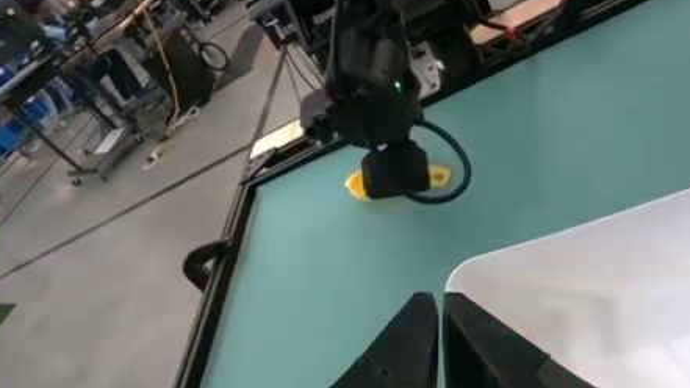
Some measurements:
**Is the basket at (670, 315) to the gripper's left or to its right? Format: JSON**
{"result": "right"}

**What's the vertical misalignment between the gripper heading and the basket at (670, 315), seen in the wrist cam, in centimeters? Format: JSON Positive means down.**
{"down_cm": 11.4}

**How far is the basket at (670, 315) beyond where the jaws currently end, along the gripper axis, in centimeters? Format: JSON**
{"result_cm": 19.8}

